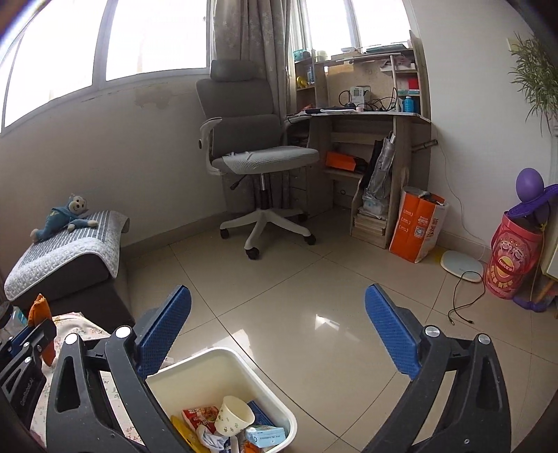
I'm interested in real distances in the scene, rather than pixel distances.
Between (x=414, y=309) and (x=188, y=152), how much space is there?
140.9 centimetres

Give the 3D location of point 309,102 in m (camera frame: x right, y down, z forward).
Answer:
(0.231, -0.965, 1.452)

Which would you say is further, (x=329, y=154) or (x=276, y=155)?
(x=329, y=154)

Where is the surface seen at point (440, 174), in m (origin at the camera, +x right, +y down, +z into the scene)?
(0.862, -0.284, 0.891)

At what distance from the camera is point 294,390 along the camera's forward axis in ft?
1.506

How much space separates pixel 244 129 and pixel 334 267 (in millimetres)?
865

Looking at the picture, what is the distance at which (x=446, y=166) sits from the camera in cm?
84.1

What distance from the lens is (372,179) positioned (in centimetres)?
96.2

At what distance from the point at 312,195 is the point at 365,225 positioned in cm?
45.6

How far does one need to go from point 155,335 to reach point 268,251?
1054 millimetres

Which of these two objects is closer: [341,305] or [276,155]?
[341,305]

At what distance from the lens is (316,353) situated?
569mm

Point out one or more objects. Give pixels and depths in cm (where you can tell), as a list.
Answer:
- paper cup (232, 415)
- red wrapper (201, 416)
- orange bag (417, 227): 85.0 cm
- peel (38, 308)
- desk (370, 122): 115.4 cm
- bin (223, 359): 32.6 cm

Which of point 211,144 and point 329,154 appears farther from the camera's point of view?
point 329,154

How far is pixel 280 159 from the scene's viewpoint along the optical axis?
899mm

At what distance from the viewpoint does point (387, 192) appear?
0.944 metres

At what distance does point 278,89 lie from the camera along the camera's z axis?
1186 mm

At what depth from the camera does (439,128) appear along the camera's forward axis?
2.630ft
